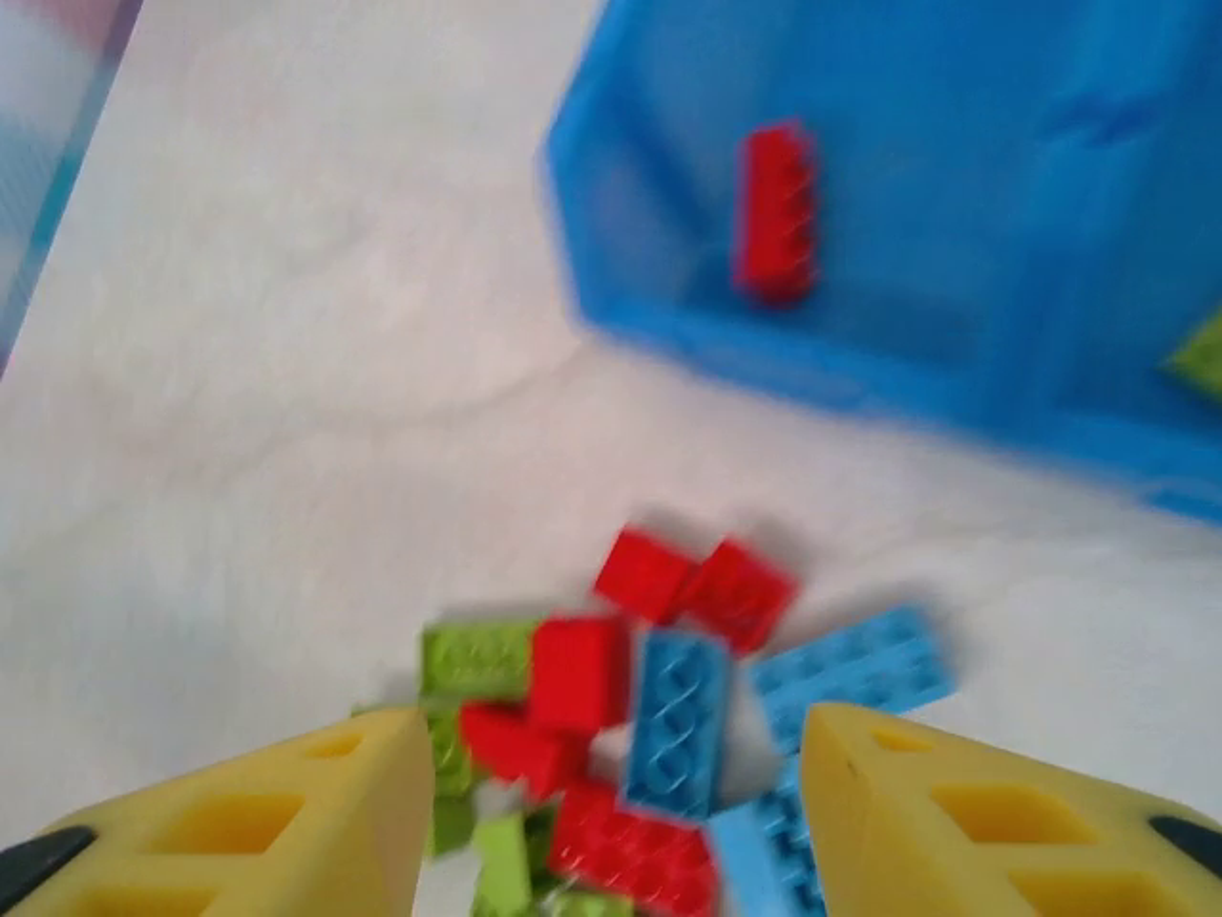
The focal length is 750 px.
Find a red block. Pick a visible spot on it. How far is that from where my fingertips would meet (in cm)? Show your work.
Where the fingertips would meet: pixel (614, 744), depth ≈ 9.3 cm
Red block: pixel (652, 860), depth ≈ 26.7 cm
Ahead = object depth − fingertip depth = 26.7 − 9.3 = 17.4 cm
Right of the fingertips ≈ 1.6 cm
Down from the fingertips ≈ 10.8 cm
Distance = √(ahead² + right² + down²) = √(17.4² + 1.6² + 10.8²) = 20.5 cm
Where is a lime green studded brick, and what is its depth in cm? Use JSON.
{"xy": [468, 660], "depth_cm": 32.6}
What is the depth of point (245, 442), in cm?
43.1
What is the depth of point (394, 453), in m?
0.38
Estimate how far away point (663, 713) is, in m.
0.28
